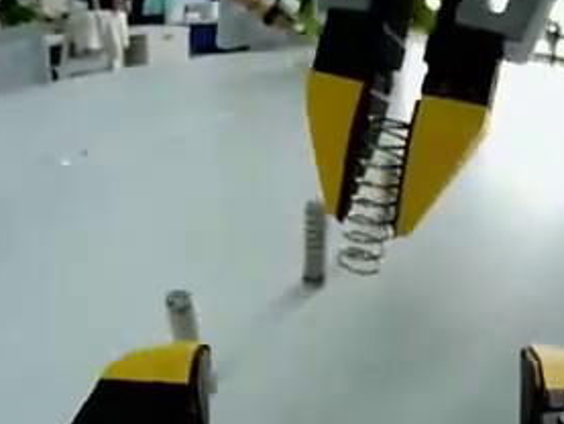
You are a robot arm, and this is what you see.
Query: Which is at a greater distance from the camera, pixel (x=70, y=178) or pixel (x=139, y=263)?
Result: pixel (x=70, y=178)
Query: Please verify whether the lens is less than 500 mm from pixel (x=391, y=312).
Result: yes
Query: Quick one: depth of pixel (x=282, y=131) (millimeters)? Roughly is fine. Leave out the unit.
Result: 595
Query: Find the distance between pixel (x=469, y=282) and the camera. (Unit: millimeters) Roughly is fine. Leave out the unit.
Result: 277
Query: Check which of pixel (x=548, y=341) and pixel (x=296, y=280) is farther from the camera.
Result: pixel (x=296, y=280)
